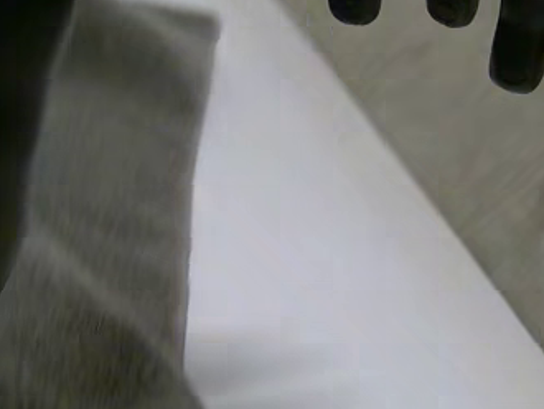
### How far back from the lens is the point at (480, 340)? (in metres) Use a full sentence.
From the lens, the point at (480, 340) is about 0.556 m away.

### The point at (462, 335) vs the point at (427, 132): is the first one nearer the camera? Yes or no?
yes

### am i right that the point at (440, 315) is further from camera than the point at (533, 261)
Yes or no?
no

